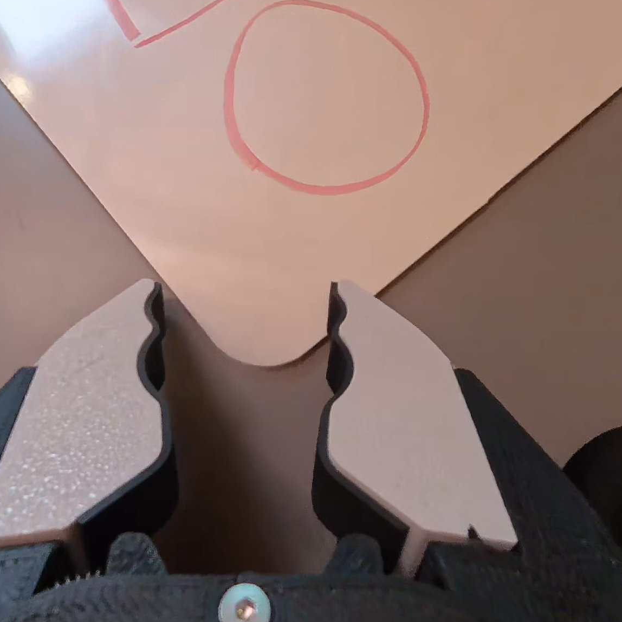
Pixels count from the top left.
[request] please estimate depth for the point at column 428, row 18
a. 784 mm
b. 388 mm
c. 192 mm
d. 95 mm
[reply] c.
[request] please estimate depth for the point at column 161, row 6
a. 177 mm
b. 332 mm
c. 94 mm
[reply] a.
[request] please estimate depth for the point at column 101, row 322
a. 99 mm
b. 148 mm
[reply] a.
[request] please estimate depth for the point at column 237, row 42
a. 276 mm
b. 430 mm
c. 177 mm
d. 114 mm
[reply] c.
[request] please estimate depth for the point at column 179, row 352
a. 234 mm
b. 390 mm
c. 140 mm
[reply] c.
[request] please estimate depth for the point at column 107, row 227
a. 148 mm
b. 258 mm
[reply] a.
